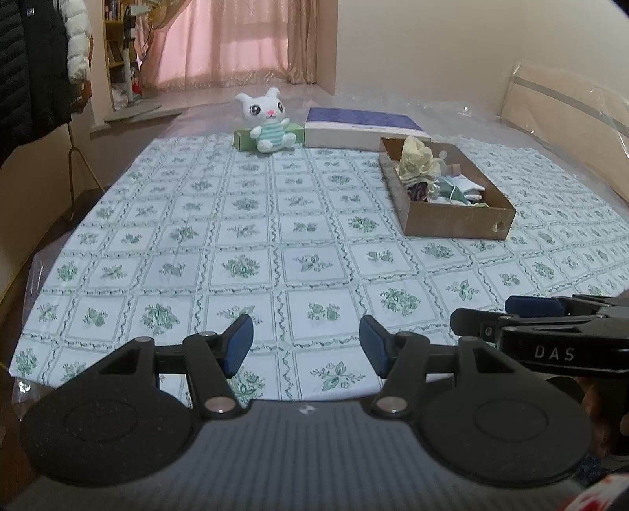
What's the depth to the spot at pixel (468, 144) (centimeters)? 89.2
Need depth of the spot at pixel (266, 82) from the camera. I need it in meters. 1.992
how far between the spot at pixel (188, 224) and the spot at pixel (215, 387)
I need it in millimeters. 452
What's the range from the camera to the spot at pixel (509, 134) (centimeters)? 117.0
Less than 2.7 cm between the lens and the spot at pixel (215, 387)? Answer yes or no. No
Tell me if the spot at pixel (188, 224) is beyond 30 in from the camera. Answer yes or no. No
